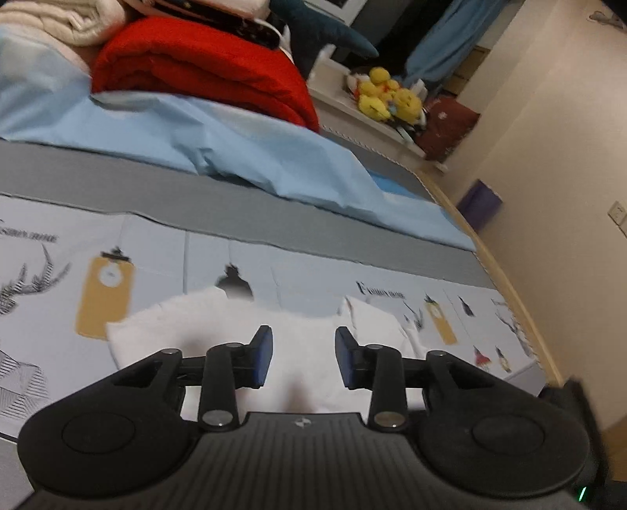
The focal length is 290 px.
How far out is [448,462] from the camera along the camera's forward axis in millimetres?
42

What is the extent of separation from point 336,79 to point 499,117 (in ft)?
3.490

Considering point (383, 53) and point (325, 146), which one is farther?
point (383, 53)

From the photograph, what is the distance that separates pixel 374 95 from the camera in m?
1.203

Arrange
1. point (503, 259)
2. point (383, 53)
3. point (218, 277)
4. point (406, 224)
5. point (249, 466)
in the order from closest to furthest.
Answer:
point (249, 466)
point (218, 277)
point (406, 224)
point (503, 259)
point (383, 53)

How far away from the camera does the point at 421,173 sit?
55.34 inches

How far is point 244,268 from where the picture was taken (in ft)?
1.380

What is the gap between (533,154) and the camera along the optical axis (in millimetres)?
1128

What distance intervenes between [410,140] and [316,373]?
1.284m

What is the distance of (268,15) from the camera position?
0.590 meters

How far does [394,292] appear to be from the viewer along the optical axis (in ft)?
1.868

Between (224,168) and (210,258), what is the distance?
21.9cm

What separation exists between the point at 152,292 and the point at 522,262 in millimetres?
1530

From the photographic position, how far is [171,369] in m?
0.080

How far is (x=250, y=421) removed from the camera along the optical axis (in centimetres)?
5.9

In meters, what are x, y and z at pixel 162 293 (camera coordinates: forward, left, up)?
(0.321, 0.172, -0.038)

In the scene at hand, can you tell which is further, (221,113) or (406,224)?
(406,224)

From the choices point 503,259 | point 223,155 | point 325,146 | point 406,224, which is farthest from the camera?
point 503,259

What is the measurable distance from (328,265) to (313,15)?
2.171ft

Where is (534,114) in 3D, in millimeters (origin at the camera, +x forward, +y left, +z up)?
(1092, -1284, 825)

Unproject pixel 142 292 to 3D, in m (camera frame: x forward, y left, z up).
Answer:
(0.306, 0.193, -0.036)

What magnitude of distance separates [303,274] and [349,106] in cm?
98.1

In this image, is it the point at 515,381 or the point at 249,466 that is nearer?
the point at 249,466
